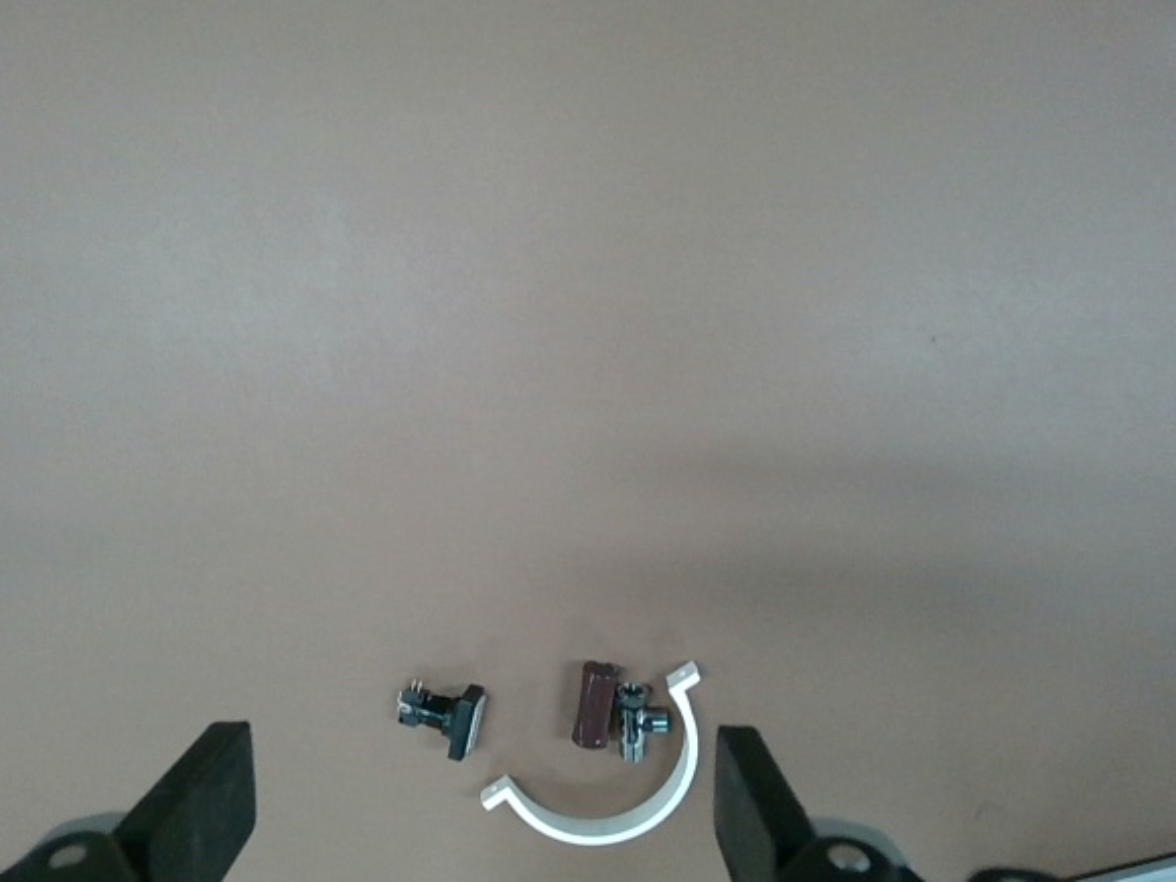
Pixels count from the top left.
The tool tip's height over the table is 44 centimeters.
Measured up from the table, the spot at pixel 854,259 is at 0 centimeters.
